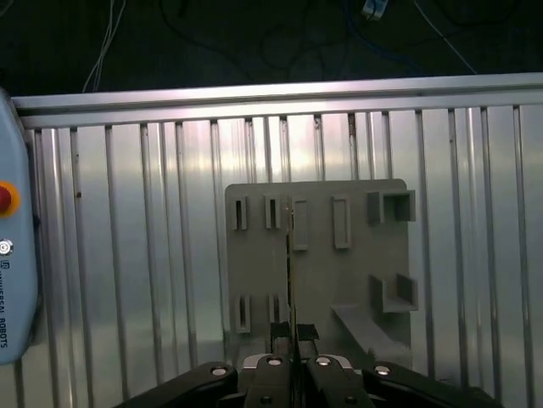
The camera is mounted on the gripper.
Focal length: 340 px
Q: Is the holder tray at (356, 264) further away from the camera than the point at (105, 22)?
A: no
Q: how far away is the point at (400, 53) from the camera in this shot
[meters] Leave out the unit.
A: 1.248
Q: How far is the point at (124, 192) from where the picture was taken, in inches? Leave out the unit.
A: 15.0
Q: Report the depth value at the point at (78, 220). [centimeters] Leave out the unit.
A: 38.0
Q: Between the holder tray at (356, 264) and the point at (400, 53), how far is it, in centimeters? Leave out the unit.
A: 115.0
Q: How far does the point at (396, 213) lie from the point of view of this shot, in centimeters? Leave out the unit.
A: 38.2
